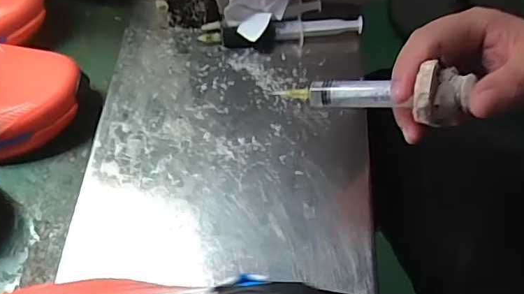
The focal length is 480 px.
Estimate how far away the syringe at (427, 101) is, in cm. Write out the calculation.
Edges: (275, 93), (458, 123)
True size ≈ 11.7 cm
Size in pixels = √((458 - 275)² + (123 - 93)²) = 185 px
Depth = focal length × true size / size in pixels = 480 × 11.7 / 185 = 30.4 cm
